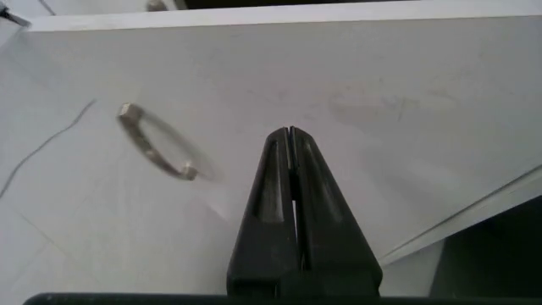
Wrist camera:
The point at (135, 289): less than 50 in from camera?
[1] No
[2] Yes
[2]
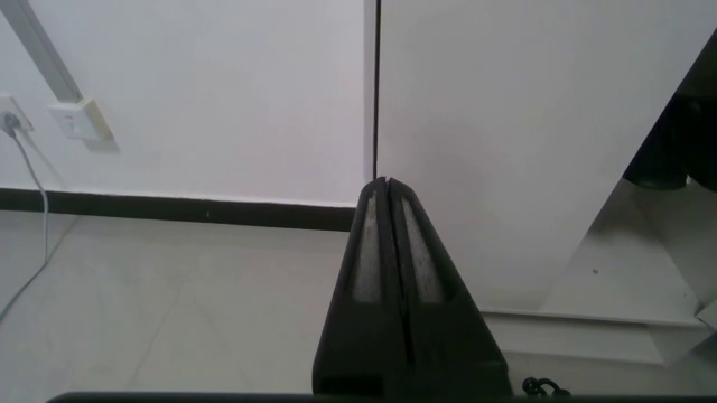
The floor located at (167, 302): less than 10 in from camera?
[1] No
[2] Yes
[1]
